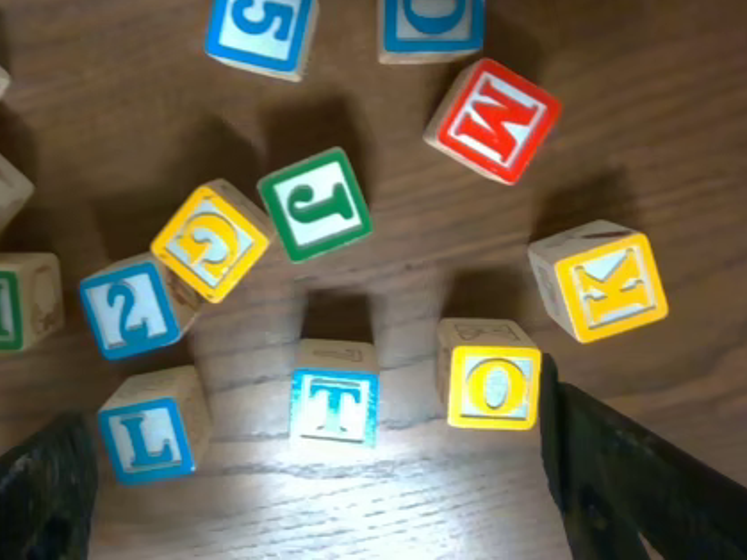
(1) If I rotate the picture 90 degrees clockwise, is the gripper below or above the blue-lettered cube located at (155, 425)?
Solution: below
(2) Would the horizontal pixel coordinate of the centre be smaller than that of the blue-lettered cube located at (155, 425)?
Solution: no
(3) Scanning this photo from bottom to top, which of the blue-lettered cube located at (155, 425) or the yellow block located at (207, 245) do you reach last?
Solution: the yellow block
